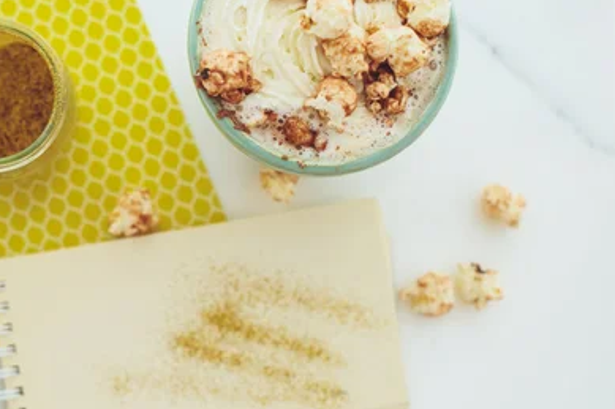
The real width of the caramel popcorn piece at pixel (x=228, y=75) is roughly 0.8 inches.
